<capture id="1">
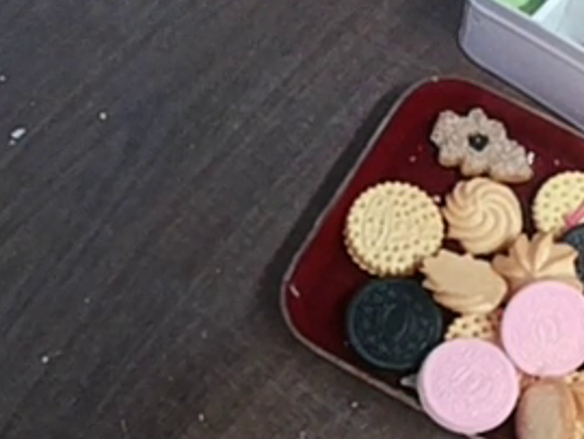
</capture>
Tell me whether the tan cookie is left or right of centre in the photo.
Right

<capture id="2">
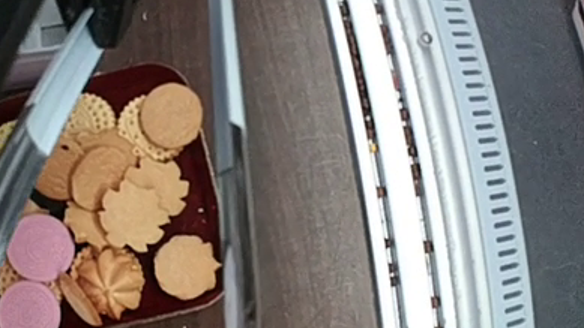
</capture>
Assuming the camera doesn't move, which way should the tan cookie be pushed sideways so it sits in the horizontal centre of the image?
Right

